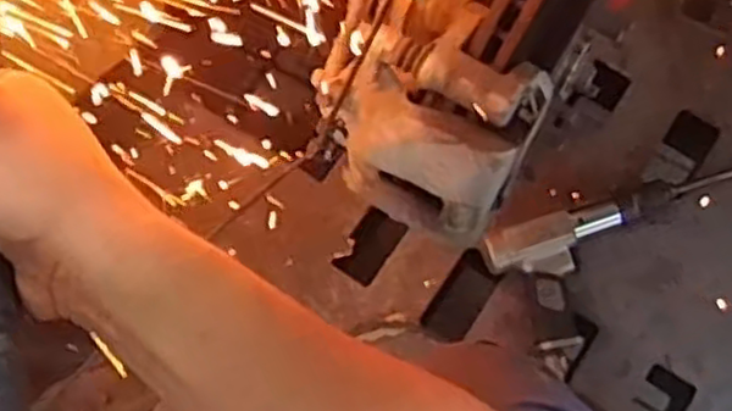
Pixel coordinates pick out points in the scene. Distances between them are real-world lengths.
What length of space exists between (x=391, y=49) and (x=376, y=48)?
0.46 inches

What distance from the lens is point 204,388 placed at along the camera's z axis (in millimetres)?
339

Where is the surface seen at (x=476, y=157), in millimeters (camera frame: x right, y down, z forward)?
(72, -30, 550)

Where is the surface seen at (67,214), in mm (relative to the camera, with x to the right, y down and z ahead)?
(-104, 3, 313)

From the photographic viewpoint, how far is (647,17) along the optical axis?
1087mm

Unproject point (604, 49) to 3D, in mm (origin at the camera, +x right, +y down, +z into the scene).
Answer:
(305, -198, 1075)

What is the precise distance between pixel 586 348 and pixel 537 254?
0.12 metres

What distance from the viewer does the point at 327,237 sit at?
1.03 meters

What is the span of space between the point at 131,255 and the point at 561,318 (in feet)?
2.40

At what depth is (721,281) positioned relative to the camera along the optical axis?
0.99 meters

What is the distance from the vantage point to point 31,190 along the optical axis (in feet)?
1.01

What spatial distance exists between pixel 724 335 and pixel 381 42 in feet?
2.08

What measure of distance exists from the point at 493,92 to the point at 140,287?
0.907 ft

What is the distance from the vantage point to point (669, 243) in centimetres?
99.0

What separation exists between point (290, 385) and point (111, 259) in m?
0.08

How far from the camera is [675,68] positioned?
1072 millimetres

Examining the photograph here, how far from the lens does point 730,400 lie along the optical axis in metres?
0.95

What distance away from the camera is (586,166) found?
3.368ft
